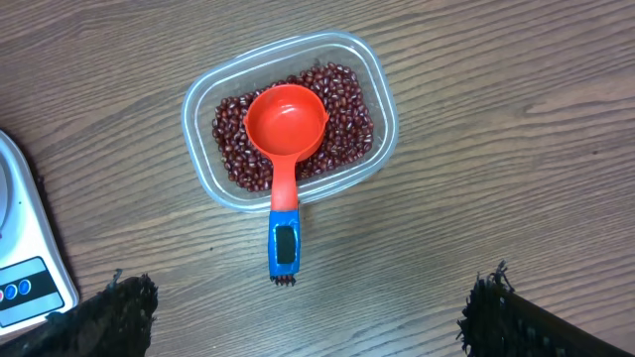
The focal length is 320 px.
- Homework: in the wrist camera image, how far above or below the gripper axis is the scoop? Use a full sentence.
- The up/down move of the end effector in its own frame that lines it up with the scoop is 0.3 cm up.
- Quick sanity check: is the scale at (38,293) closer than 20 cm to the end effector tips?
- No.
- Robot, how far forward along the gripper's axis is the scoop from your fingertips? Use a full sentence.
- In the pointing direction, the distance still to close between the jaws and the scoop is 20.0 cm.
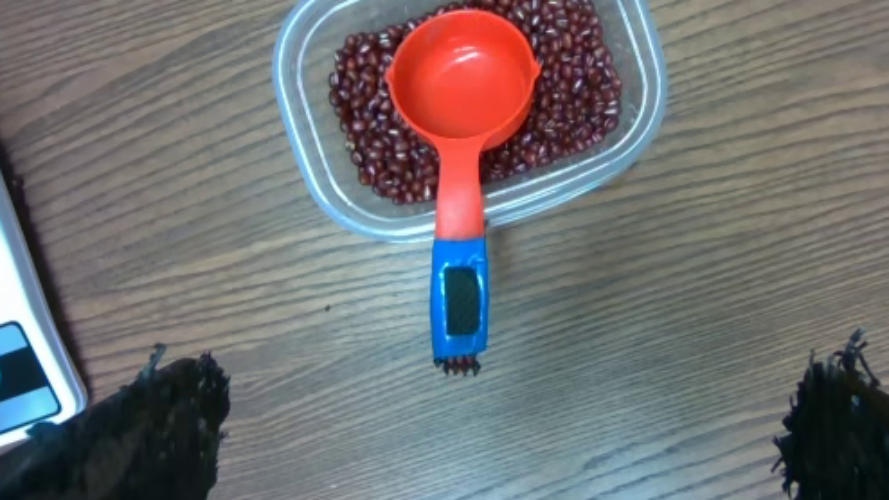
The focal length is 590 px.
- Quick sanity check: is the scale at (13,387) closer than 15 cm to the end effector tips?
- No.
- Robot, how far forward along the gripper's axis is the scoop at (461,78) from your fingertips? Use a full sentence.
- In the pointing direction, the distance still to close between the jaws and the scoop at (461,78) is 19.7 cm.
